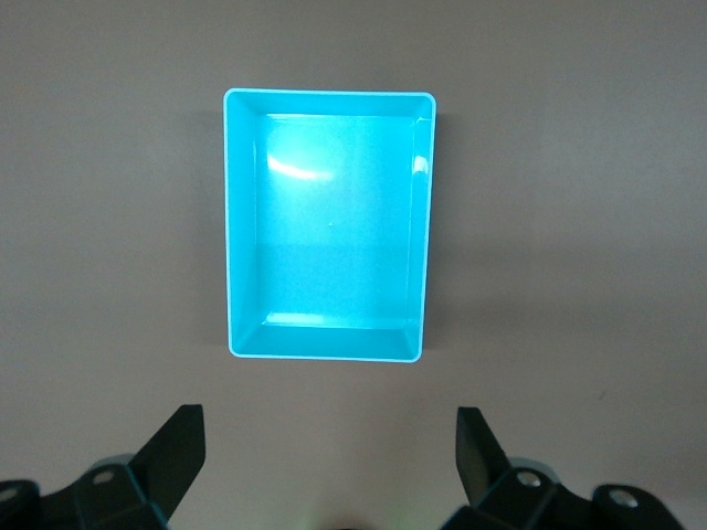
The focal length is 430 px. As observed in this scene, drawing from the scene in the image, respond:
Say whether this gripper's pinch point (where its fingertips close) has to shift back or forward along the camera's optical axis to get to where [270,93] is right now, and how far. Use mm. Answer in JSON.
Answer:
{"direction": "forward", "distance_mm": 321}

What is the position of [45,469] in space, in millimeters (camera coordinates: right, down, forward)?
(-495, 318, 676)

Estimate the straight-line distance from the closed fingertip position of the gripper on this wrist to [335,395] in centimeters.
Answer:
50.4

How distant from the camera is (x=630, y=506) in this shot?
93 millimetres

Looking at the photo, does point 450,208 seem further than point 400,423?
No

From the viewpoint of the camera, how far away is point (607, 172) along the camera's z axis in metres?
0.593

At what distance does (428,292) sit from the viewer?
623 millimetres

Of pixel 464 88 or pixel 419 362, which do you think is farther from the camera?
pixel 419 362

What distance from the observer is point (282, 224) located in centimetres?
60.8

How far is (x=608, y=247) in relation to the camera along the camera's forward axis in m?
0.610

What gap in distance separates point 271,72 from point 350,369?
0.435 m

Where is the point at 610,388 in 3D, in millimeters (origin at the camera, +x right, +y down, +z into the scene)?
(385, 180, 646)

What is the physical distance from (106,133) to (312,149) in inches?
11.27

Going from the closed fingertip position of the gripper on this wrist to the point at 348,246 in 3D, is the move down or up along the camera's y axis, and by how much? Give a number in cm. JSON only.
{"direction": "up", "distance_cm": 9.5}

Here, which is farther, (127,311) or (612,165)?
(127,311)

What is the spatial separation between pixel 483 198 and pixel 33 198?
63.8 centimetres

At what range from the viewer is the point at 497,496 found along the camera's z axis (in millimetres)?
101

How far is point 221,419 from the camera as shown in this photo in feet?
2.162

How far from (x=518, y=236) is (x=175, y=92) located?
0.517 m

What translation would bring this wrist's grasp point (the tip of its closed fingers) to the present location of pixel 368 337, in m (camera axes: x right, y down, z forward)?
(0.026, 0.033, 0.438)

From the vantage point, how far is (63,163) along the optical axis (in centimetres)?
59.6

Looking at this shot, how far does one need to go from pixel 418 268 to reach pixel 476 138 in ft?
0.664

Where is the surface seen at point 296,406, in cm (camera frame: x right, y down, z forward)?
(-9.2, 21.0, 65.5)

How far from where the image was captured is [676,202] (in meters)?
0.599

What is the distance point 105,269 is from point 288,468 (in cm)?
41.1
